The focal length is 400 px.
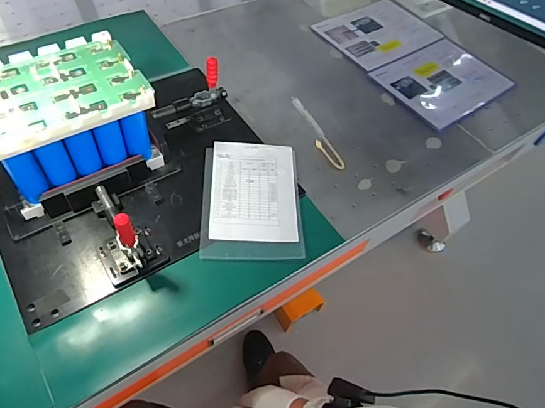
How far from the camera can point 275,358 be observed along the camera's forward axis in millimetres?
828

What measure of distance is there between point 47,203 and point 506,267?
1.775m

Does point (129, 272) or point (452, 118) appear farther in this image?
point (452, 118)

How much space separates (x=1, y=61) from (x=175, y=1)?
0.564 meters

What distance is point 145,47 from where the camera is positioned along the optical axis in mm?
866

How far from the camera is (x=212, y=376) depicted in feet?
3.925

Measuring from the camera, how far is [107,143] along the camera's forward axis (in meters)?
0.609

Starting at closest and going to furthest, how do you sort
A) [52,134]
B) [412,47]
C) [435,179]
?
1. [52,134]
2. [435,179]
3. [412,47]

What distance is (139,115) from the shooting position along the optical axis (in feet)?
1.985

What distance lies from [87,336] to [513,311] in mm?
1844

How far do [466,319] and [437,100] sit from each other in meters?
1.445

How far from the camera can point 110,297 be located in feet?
1.847

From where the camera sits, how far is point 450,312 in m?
2.021

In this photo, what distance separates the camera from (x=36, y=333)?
521 mm

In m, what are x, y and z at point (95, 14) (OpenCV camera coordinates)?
(-0.438, -0.469, 0.963)

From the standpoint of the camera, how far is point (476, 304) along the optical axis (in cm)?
190.3

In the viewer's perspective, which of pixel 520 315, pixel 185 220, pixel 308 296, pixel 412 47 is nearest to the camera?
pixel 185 220

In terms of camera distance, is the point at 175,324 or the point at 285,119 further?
the point at 285,119

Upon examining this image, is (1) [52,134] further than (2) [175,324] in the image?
No

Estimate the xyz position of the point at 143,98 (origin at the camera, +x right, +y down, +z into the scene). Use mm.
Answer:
(-186, -152, 566)

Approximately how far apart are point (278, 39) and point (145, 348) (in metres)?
0.737

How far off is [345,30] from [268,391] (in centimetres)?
85.6

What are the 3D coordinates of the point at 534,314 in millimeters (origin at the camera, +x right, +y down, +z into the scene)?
(1162, 491, 1835)
